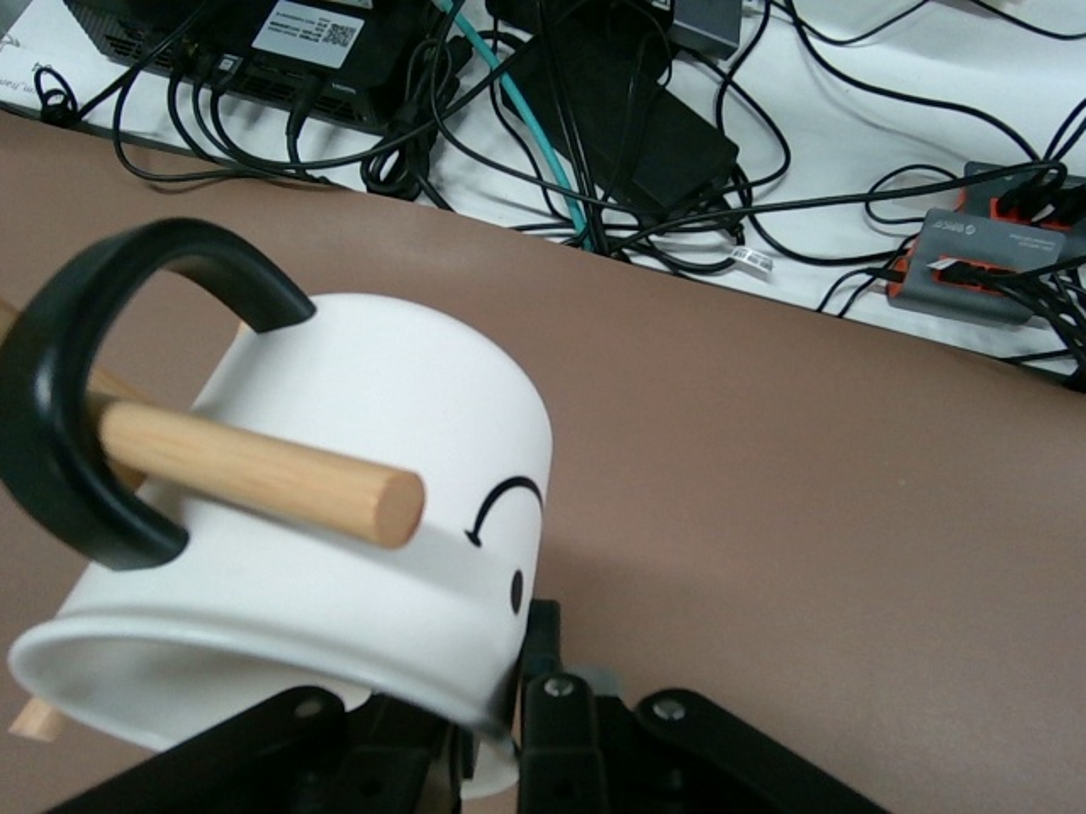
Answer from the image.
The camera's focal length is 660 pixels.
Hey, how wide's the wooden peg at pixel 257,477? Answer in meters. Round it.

0.01m.

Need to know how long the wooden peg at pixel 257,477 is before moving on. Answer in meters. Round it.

0.05m.

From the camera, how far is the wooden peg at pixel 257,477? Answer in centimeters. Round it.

10cm.

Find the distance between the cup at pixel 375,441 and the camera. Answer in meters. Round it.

0.13m.

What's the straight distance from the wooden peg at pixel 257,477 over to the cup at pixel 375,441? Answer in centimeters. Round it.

3cm.

